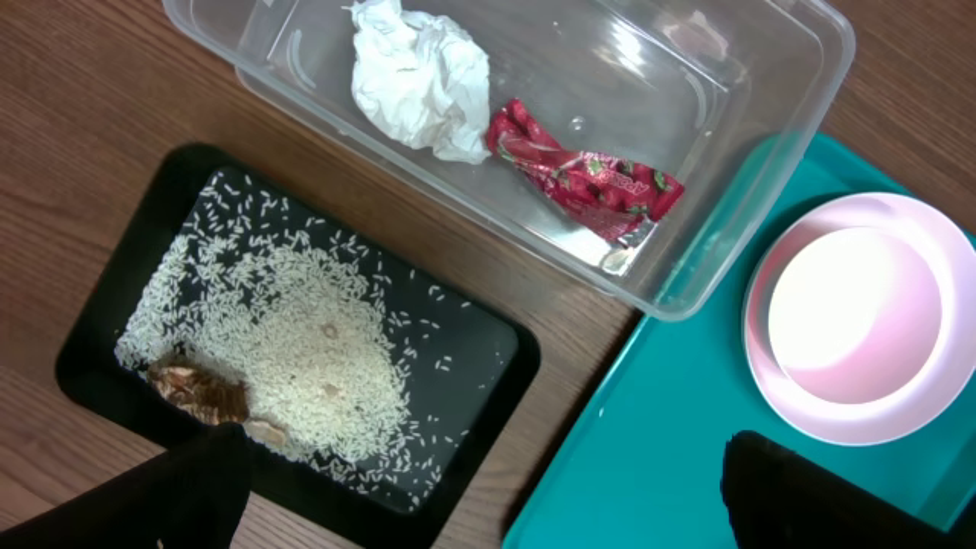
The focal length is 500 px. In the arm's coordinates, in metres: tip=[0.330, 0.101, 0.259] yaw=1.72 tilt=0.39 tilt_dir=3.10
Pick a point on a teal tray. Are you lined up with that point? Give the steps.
Teal tray: at (626, 494)
Going straight down, the gripper lands at: (460, 295)
Gap right in the picture ≈ 0.129 m
Gap up in the picture ≈ -0.154 m
Picture right, in the arm's axes = (cos(yaw), sin(yaw)) = (cos(1.72), sin(1.72)) = (-0.149, 0.989)
Picture up, in the arm's axes = (-sin(yaw), cos(yaw)) = (-0.989, -0.149)
Move = gap right · picture right + gap up · picture up = 0.129 · (-0.149, 0.989) + (-0.154) · (-0.989, -0.149) = (0.133, 0.151) m
Goal = tip + move = (0.330, 0.101) + (0.133, 0.151) = (0.463, 0.252) m
Length of the move = √(0.133² + 0.151²) = 0.201 m
Lined up (within 0.02 m)? 0.201 ≥ 0.02, so no
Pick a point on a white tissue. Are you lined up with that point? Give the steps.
White tissue: at (421, 61)
Going straight down, the gripper lands at: (460, 295)
Gap right in the picture ≈ -0.026 m
Gap up in the picture ≈ 0.150 m
Picture right, in the arm's axes = (cos(yaw), sin(yaw)) = (cos(1.72), sin(1.72)) = (-0.149, 0.989)
Picture up, in the arm's axes = (-sin(yaw), cos(yaw)) = (-0.989, -0.149)
Move = gap right · picture right + gap up · picture up = -0.026 · (-0.149, 0.989) + 0.150 · (-0.989, -0.149) = (-0.144, -0.048) m
Goal = tip + move = (0.330, 0.101) + (-0.144, -0.048) = (0.186, 0.053) m
Length of the move = √((-0.144)² + (-0.048)²) = 0.152 m
Lined up (within 0.02 m)? 0.152 ≥ 0.02, so no
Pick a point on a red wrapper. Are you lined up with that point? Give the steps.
Red wrapper: at (612, 191)
Going straight down, the gripper lands at: (460, 295)
Gap right in the picture ≈ 0.093 m
Gap up in the picture ≈ 0.072 m
Picture right, in the arm's axes = (cos(yaw), sin(yaw)) = (cos(1.72), sin(1.72)) = (-0.149, 0.989)
Picture up, in the arm's axes = (-sin(yaw), cos(yaw)) = (-0.989, -0.149)
Move = gap right · picture right + gap up · picture up = 0.093 · (-0.149, 0.989) + 0.072 · (-0.989, -0.149) = (-0.085, 0.081) m
Goal = tip + move = (0.330, 0.101) + (-0.085, 0.081) = (0.245, 0.182) m
Length of the move = √((-0.085)² + 0.081²) = 0.117 m
Lined up (within 0.02 m)? 0.117 ≥ 0.02, so no
